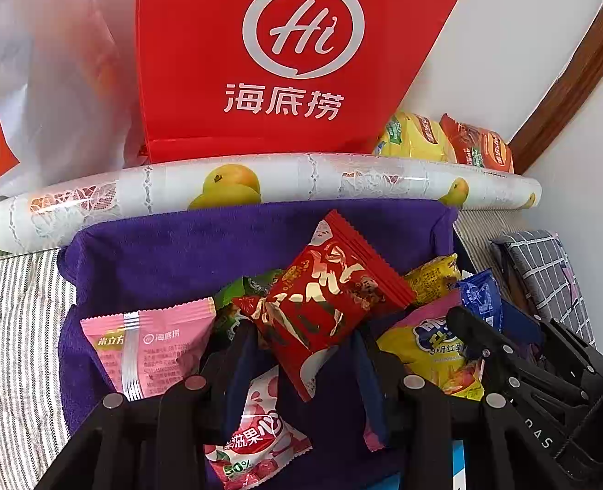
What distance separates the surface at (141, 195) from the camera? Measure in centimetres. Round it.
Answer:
Close to 17 cm.
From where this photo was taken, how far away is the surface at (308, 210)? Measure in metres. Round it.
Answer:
It's about 0.23 m away.
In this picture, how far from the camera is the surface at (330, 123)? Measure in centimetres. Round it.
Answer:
Close to 23 cm.
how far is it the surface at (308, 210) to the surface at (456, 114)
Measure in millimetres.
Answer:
It comes to 380 mm.
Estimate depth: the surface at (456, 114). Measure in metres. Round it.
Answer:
Depth: 0.41 m.
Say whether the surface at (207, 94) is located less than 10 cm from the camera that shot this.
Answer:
No
